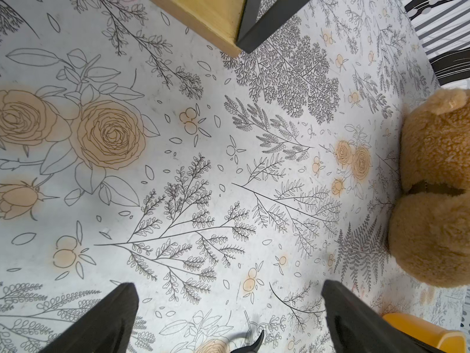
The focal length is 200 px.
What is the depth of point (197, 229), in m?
0.153
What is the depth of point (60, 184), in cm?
11.2
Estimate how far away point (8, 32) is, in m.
0.099
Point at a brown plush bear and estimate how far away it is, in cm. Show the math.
Position in the image: (446, 239)
Opposite edges: (446, 89), (446, 286)
Span in the image = 286 - 89 = 197 px
Physical span ≈ 22.2 cm
Depth = focal length · physical span / span in the image = 200 · 22.2 / 197 = 22.5 cm
